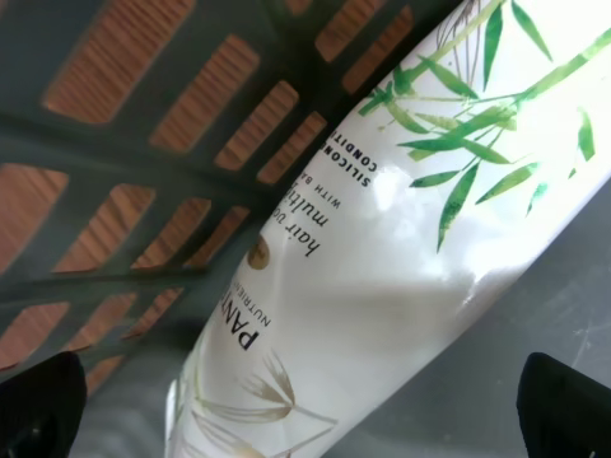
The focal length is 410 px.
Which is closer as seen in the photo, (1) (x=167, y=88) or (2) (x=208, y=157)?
(1) (x=167, y=88)

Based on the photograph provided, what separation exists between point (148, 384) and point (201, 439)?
0.075 m

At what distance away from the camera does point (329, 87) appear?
0.359ft

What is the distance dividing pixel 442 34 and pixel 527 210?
4.4 cm

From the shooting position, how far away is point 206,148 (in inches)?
3.65

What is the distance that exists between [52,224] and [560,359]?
143 mm

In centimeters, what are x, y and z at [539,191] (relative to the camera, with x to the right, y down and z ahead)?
(5.1, -0.8, 9.0)

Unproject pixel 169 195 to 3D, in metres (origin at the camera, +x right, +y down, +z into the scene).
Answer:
(-0.032, -0.008, 0.096)

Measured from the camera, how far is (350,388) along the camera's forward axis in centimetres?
9.7

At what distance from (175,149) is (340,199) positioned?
4.0 centimetres

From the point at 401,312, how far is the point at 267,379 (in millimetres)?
36

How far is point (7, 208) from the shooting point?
0.217ft

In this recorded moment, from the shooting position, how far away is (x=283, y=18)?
80 millimetres

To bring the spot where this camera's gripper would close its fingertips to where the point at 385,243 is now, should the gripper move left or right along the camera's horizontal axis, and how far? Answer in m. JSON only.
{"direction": "right", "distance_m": 0.022}

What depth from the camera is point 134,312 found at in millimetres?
127

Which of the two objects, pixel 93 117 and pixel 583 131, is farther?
pixel 583 131

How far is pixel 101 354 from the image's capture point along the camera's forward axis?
0.438 ft

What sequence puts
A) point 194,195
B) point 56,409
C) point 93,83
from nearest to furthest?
point 93,83 < point 56,409 < point 194,195

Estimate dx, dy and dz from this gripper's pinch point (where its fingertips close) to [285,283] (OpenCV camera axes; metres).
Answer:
(-0.001, -0.021, 0.007)

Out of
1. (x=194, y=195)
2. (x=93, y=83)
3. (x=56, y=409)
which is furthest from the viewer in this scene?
(x=194, y=195)

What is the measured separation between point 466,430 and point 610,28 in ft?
0.392

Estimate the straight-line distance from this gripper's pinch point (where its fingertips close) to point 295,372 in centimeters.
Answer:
0.3

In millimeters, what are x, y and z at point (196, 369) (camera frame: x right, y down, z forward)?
(-30, 39, 112)

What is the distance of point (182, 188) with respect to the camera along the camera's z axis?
9.7cm

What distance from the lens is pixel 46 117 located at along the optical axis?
0.196ft

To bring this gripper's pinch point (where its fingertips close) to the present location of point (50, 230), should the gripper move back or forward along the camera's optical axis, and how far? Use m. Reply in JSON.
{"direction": "back", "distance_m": 0.018}
